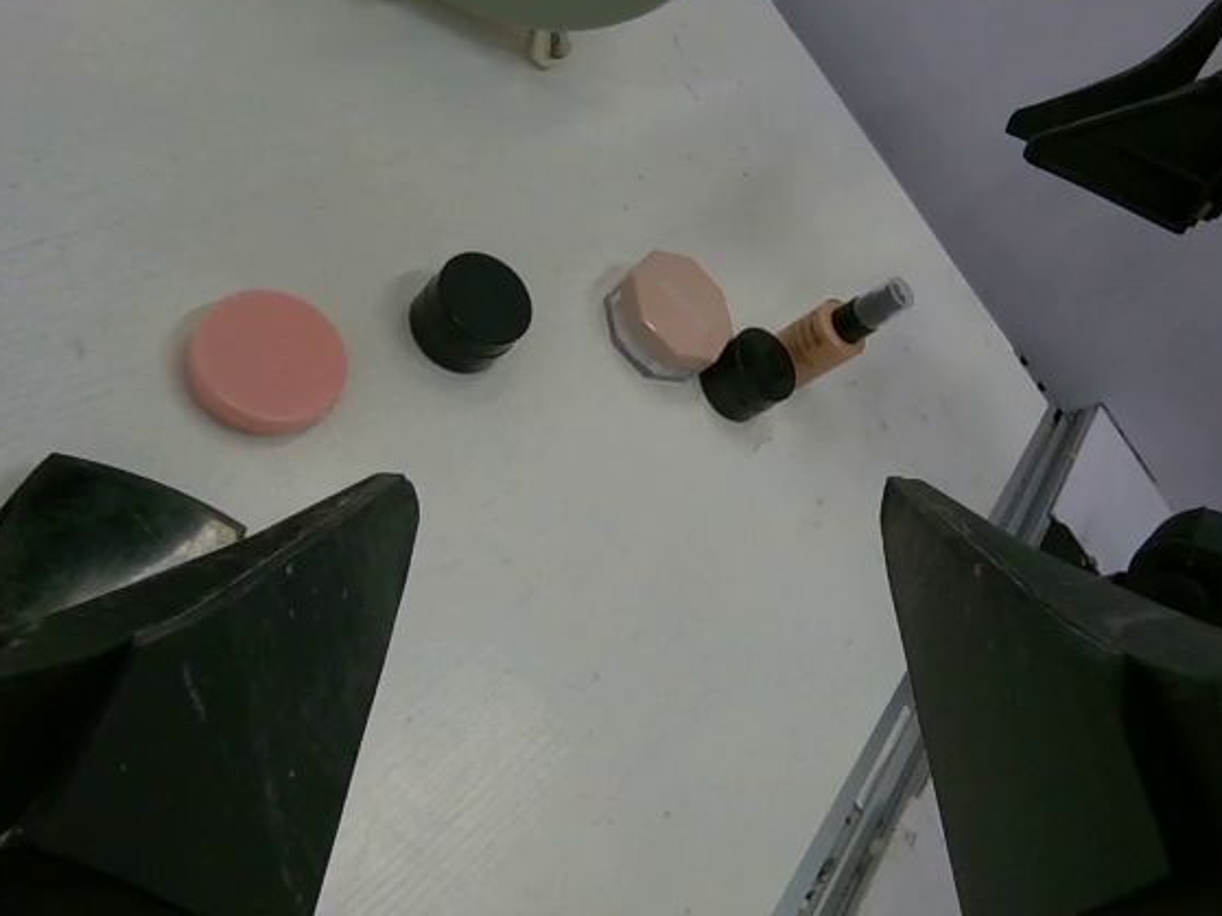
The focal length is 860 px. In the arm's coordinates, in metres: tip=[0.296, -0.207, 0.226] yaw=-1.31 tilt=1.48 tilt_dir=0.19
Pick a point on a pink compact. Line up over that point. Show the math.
Pink compact: pixel (265, 361)
Spot straight below the gripper: (285, 712)
Error right in the picture ≈ -0.042 m
Error up in the picture ≈ 0.116 m
Picture right, in the arm's axes = (cos(yaw), sin(yaw)) = (cos(-1.31), sin(-1.31)) = (0.258, -0.966)
Picture up, in the arm's axes = (-sin(yaw), cos(yaw)) = (0.966, 0.258)
Move = error right · picture right + error up · picture up = -0.042 · (0.258, -0.966) + 0.116 · (0.966, 0.258) = (0.101, 0.071) m
Goal = tip + move = (0.296, -0.207) + (0.101, 0.071) = (0.397, -0.136) m
Distance to move = √(0.101² + 0.071²) = 0.123 m
Lined up before moving (within 0.02 m)? 0.123 ≥ 0.02, so no
